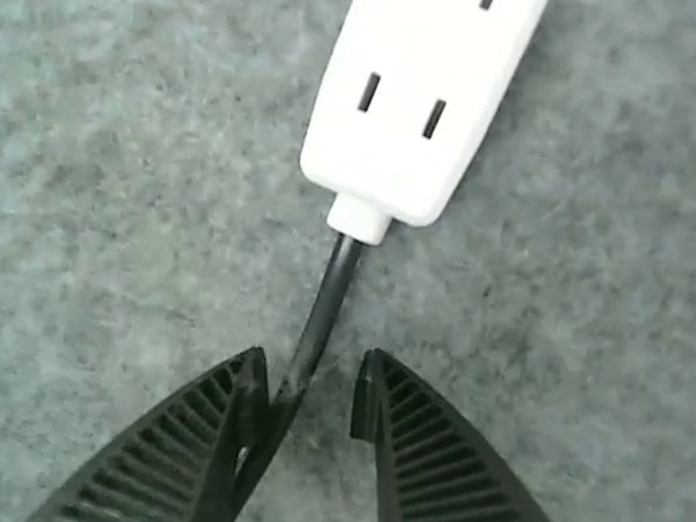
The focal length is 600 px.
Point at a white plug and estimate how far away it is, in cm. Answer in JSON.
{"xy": [440, 24], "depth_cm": 10.2}
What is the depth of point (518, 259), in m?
0.12
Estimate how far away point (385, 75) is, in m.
0.10
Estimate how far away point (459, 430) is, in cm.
10.0
